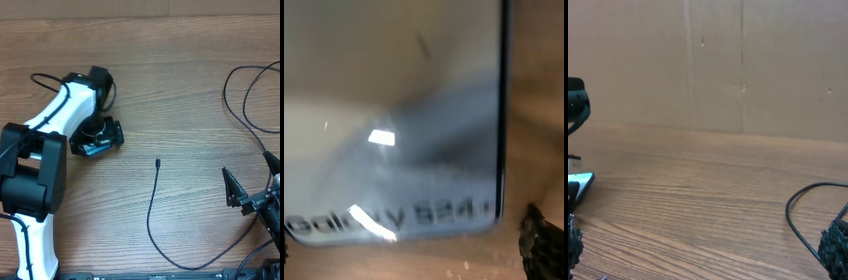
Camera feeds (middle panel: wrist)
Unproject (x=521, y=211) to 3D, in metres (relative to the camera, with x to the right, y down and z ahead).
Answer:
(0.035, 0.026, 0.097)

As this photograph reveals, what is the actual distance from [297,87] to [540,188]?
0.273ft

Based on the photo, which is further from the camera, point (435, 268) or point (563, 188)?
point (435, 268)

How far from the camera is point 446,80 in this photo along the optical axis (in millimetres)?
64

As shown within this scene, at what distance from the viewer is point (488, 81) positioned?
0.215 ft

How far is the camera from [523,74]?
0.217ft

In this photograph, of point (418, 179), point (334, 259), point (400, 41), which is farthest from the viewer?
point (334, 259)

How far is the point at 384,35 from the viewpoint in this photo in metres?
0.057

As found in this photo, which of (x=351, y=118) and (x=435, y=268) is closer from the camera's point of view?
(x=351, y=118)

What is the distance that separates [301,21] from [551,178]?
0.087 metres

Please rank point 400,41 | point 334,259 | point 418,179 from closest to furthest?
1. point 400,41
2. point 418,179
3. point 334,259

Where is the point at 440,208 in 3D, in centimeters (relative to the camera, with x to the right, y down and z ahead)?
(0.5, 2.5, 9.1)

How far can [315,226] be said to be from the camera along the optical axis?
93mm

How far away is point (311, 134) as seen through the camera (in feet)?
0.230

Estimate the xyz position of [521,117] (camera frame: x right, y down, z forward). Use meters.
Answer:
(0.027, -0.006, 0.074)

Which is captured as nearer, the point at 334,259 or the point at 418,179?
the point at 418,179

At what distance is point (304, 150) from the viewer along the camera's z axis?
73 mm

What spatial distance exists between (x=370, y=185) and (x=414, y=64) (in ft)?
0.139

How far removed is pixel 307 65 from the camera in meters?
0.059

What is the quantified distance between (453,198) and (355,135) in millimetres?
40

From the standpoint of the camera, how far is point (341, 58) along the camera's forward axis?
5.9 cm

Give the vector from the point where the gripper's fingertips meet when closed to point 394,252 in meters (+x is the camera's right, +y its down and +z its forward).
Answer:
(-0.001, 0.015, 0.016)

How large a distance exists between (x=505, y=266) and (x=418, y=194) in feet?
0.214

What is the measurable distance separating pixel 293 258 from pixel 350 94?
0.091 meters

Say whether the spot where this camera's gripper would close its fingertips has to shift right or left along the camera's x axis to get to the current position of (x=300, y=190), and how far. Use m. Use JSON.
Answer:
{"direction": "left", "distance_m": 0.030}

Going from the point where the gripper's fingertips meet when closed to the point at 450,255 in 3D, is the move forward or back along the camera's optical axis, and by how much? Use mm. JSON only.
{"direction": "forward", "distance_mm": 19}

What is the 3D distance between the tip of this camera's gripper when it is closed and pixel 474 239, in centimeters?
3.5
